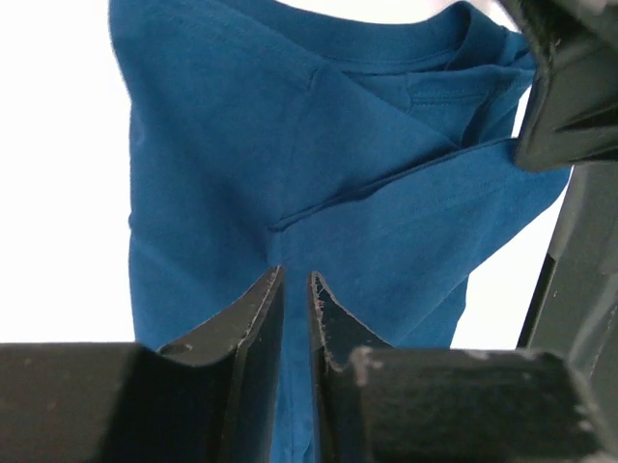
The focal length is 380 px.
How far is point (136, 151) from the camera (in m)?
0.168
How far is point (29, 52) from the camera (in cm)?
17.0
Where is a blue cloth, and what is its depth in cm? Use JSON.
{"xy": [305, 142], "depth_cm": 19.3}
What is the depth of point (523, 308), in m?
0.260
